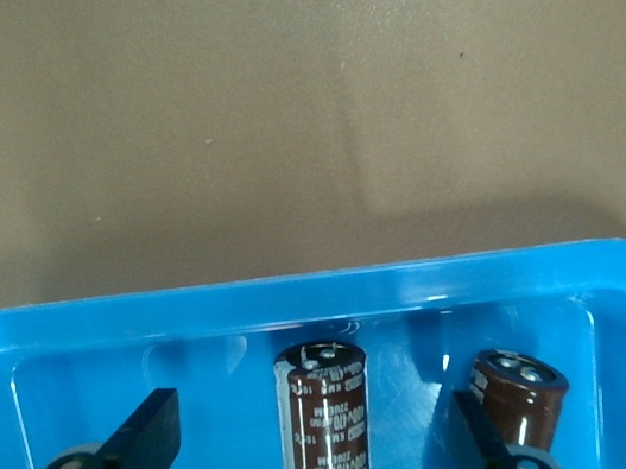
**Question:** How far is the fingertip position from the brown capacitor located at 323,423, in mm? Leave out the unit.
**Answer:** 26

